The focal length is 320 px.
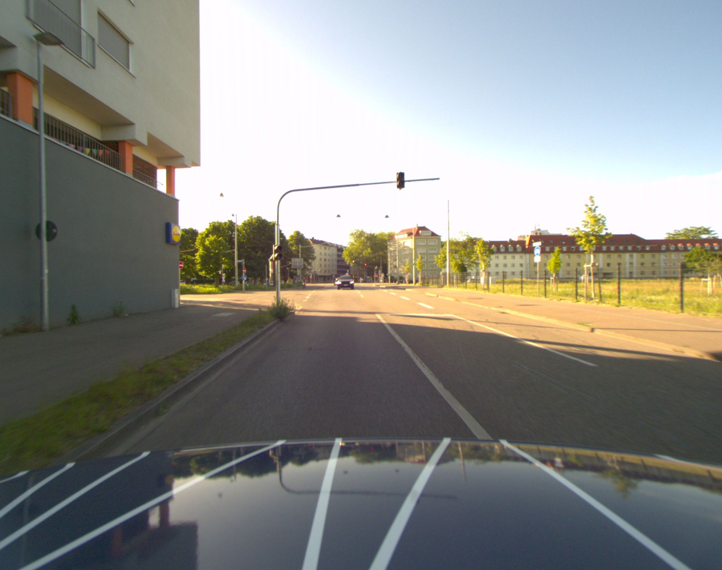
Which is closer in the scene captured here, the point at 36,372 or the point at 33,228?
the point at 36,372

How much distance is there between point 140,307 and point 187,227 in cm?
6838

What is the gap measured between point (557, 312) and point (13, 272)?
1870 cm

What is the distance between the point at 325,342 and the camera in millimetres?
8125

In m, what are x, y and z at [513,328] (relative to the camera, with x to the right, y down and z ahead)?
(5.02, 1.42, 11.07)

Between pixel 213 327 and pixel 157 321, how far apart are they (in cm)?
290

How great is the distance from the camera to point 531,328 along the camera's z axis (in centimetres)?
1115

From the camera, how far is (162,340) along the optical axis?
26.4ft

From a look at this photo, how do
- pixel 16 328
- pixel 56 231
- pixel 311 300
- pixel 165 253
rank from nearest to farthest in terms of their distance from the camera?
pixel 16 328, pixel 56 231, pixel 165 253, pixel 311 300

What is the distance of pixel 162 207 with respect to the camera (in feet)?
47.6

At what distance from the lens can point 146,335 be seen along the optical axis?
8.64 metres

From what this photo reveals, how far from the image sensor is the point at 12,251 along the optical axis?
7.73 metres

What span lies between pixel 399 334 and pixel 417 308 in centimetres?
792

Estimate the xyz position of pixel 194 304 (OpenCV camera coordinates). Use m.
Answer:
(-10.09, 1.16, 18.65)

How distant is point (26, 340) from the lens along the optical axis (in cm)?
775

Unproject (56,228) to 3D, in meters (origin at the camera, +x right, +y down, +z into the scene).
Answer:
(-9.18, -1.69, 8.99)

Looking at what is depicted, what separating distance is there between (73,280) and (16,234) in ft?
7.03

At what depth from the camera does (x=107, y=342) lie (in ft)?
25.4

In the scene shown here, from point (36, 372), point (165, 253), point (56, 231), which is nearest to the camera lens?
point (36, 372)

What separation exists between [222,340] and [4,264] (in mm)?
5815

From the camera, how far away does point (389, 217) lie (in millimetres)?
36419

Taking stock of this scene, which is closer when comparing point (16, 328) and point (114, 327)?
point (16, 328)

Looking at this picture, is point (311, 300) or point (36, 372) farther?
point (311, 300)
